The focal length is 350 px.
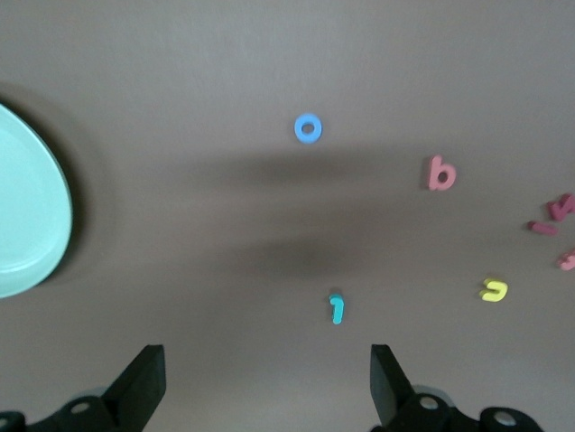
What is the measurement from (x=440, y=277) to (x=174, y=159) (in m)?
0.298

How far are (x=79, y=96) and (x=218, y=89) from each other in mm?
122

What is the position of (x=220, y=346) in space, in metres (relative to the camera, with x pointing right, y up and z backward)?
(-0.075, -0.147, -0.391)

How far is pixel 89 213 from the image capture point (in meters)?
0.338

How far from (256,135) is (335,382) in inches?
11.80

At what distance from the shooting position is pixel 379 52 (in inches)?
11.88

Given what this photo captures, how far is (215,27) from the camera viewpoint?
0.292 metres

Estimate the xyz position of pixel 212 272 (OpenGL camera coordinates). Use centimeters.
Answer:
(-7.7, -5.8, -36.2)

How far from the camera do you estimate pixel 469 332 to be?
39.5 centimetres

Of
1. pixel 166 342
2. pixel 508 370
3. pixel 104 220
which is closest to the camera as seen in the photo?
pixel 104 220

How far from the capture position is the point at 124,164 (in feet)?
1.066

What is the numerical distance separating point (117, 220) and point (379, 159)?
259mm

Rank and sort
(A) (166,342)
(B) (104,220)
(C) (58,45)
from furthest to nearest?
(A) (166,342), (B) (104,220), (C) (58,45)

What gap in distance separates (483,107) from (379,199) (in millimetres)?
125

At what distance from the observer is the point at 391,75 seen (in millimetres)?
308

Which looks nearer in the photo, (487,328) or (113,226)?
(113,226)

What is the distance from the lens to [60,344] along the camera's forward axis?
38.4cm

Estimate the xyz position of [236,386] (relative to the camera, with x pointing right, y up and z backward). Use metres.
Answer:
(-0.060, -0.201, -0.410)

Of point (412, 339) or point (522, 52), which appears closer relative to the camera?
point (522, 52)

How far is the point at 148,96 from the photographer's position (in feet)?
1.009

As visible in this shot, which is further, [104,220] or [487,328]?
[487,328]

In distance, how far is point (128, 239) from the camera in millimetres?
348

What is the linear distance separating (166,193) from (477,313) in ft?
1.177
